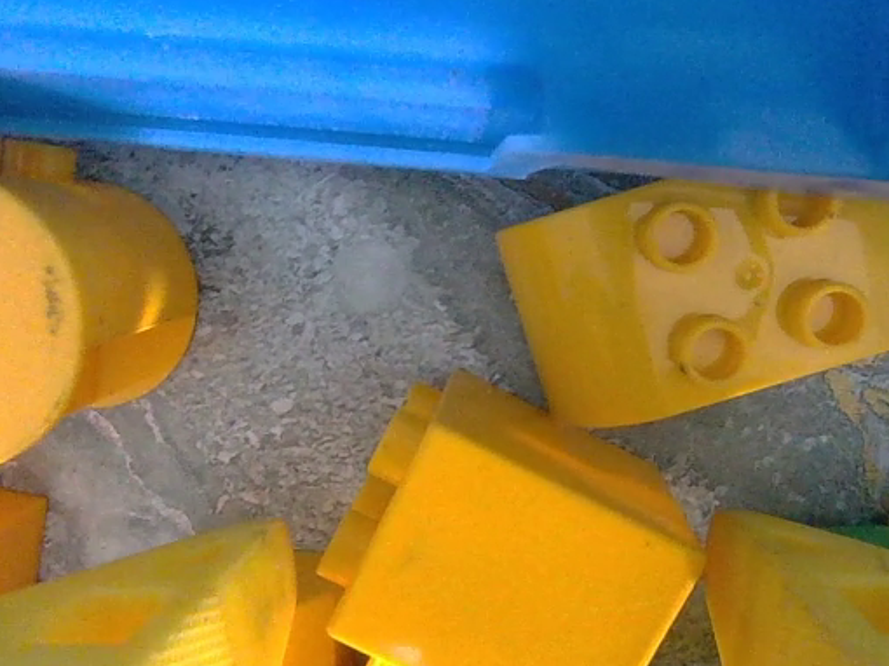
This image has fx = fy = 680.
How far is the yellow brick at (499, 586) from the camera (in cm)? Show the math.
Physical span ≈ 3.8 cm
Edges: (377, 525), (648, 661)
Span in pixels = √((648 − 377)² + (661 − 525)²) = 303 px
Distance = focal length × physical span / span in pixels = 680 × 3.8 / 303 = 8.5 cm
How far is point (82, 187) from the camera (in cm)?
9.9
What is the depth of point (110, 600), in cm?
7.1
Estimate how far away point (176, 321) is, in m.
0.11
